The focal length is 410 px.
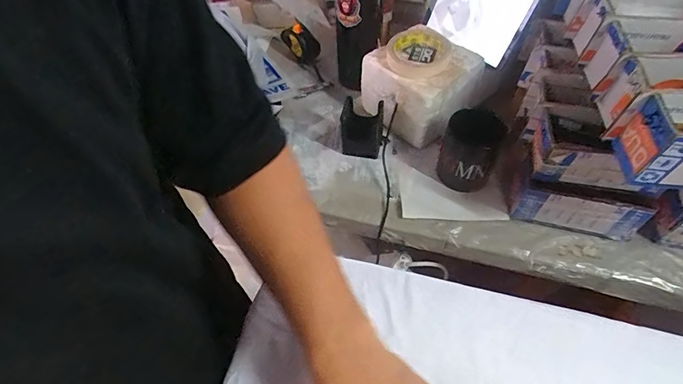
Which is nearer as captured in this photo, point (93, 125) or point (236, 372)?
point (236, 372)

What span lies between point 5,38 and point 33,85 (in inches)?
4.82

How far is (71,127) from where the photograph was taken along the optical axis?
3.395ft

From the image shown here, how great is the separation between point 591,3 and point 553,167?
0.700 ft

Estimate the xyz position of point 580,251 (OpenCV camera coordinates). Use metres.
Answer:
(0.323, 0.080, 0.559)

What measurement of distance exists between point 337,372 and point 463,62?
50.1 cm

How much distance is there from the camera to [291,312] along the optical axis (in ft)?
1.04

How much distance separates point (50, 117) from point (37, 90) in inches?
2.69

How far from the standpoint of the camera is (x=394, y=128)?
0.69m

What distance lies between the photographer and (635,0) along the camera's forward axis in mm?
516

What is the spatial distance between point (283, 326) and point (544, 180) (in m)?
0.37

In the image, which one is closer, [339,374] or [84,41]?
[339,374]

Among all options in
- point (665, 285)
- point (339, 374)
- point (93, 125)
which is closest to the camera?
point (339, 374)

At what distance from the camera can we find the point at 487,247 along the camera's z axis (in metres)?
0.57

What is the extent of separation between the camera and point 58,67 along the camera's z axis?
1006mm

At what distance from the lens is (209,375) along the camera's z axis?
0.40 meters

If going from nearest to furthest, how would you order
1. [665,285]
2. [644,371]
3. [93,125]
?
1. [644,371]
2. [665,285]
3. [93,125]

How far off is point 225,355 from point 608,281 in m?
0.49

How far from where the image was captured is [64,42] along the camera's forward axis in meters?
1.01

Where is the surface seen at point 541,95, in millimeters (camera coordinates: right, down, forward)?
(273, -132, 564)

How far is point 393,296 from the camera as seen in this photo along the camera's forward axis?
0.39 metres

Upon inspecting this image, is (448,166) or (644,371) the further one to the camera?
(448,166)

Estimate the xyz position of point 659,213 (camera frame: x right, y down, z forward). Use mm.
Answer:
(400, 27, 520)
